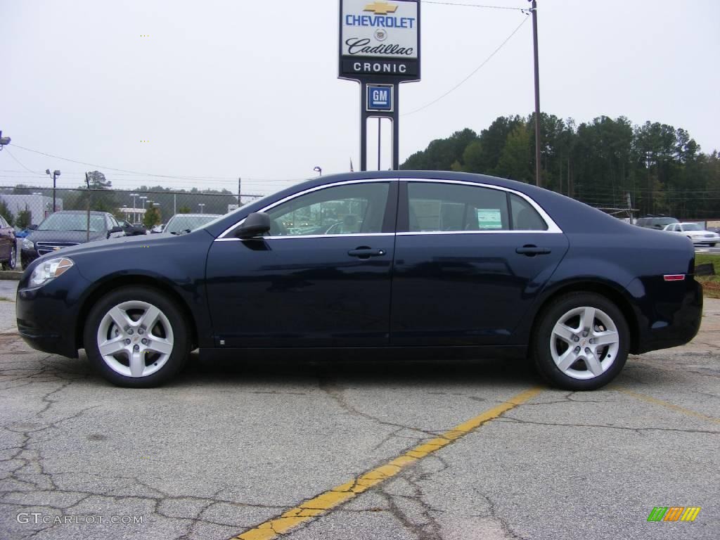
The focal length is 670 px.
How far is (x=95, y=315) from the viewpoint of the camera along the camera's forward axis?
15.5 ft

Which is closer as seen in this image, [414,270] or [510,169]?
[414,270]

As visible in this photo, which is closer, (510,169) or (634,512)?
(634,512)

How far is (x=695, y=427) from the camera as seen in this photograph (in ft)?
13.5

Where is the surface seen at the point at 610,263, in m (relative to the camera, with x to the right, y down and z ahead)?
(1.82, -0.05, 4.89)

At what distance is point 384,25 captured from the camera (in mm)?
14875

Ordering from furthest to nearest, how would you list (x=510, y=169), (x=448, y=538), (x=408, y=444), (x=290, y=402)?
1. (x=510, y=169)
2. (x=290, y=402)
3. (x=408, y=444)
4. (x=448, y=538)

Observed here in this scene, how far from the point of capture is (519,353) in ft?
16.2

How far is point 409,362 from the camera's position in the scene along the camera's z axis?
19.7 feet

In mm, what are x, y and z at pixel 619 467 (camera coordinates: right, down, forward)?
(1312, 999, 3404)

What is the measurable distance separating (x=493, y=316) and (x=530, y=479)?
1.75 meters

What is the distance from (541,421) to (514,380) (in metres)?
1.14

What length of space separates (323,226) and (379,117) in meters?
10.5

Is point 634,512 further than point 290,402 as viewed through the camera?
No

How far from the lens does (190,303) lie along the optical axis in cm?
471

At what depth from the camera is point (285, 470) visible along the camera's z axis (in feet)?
10.9

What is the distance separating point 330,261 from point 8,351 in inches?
131

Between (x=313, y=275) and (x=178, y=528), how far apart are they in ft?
7.57

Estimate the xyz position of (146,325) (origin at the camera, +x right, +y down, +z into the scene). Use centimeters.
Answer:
(-150, 39, 475)

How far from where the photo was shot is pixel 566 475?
330 cm

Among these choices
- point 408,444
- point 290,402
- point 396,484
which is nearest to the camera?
point 396,484

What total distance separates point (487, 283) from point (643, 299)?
1163mm

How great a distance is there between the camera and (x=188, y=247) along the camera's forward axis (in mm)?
4773
